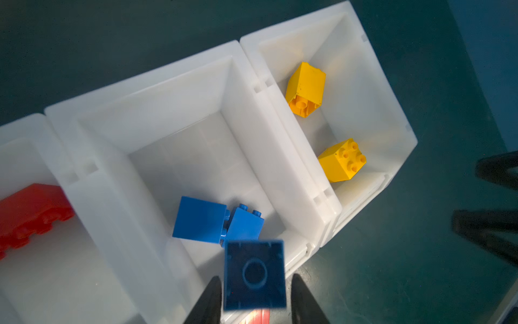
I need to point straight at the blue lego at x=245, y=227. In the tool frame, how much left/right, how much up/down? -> Left: 0.8cm and down: 3.2cm.
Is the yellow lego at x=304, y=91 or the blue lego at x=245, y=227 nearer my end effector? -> The blue lego.
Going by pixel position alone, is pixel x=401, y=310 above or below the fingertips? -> Below.
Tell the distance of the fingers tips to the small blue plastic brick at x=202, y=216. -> Approximately 7.4cm.
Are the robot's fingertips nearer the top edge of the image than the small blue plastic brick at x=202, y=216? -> No.
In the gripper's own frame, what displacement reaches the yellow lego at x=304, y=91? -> Right: 5.5cm, up: 7.5cm and forward: 14.8cm.
